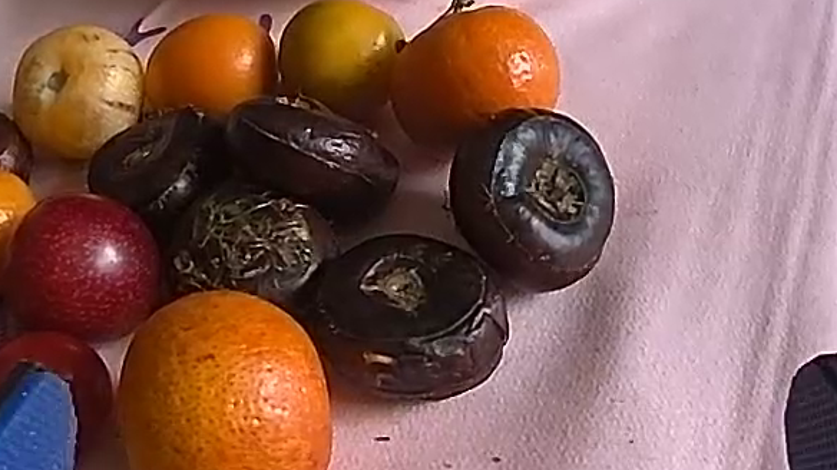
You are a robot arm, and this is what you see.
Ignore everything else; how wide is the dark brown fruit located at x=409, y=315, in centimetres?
That'd be about 4.3 centimetres.
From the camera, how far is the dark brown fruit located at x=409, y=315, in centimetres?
That's 18.2 centimetres.
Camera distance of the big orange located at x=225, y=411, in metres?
0.144 metres.
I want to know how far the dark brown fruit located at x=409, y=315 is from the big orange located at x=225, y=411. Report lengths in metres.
I get 0.049 metres.
